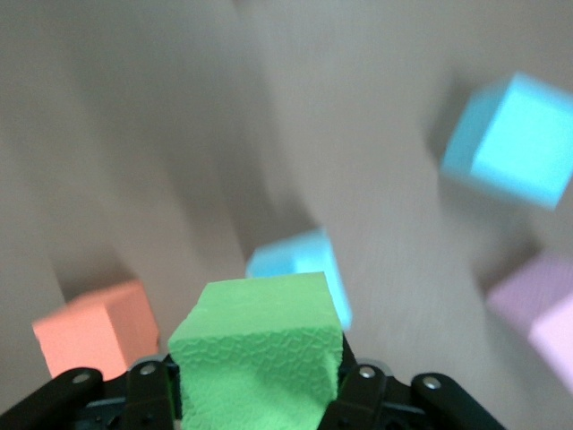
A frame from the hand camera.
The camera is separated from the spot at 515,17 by 26.3 centimeters.
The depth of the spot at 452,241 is 28.4 centimeters.
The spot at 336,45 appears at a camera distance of 27.2 centimeters.
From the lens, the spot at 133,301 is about 28.0 centimeters away.
